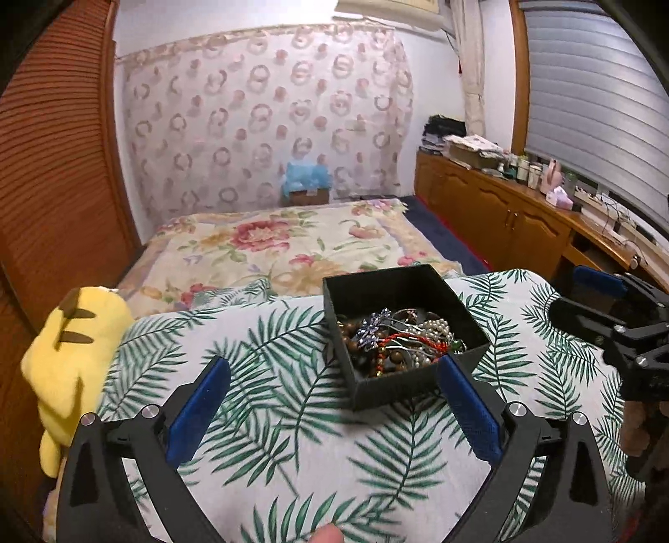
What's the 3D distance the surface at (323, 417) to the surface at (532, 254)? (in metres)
Approx. 1.427 metres.
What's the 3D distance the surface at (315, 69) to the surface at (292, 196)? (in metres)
Approx. 1.046 metres.
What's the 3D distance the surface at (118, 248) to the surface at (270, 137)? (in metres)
Approx. 1.364 metres.
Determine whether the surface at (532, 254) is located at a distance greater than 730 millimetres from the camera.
Yep.
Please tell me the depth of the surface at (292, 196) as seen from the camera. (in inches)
Approx. 70.0 inches.
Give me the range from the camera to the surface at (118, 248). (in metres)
Approx. 0.832 metres.
